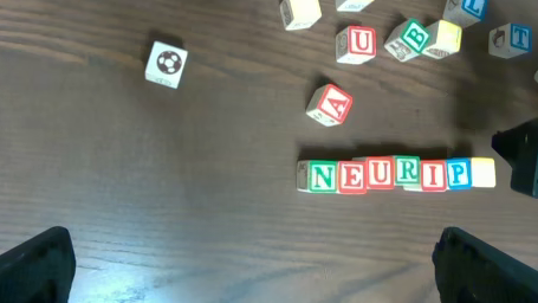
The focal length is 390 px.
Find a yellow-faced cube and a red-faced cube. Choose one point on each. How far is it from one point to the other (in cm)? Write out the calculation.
Yellow-faced cube: pixel (299, 6), depth ≈ 37.7 cm
Red-faced cube: pixel (357, 37), depth ≈ 38.9 cm
Offset in the image plane ≈ 6.6 cm
Depth offset = 38.9 - 37.7 = 1.2 cm
Straight-line distance = sqrt(offset in the image plane^2 + depth offset^2) = sqrt(6.6^2 + 1.2^2) = 6.7 cm
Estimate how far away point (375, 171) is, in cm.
37.2
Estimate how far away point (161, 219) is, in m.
0.347
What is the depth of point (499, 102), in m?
0.459
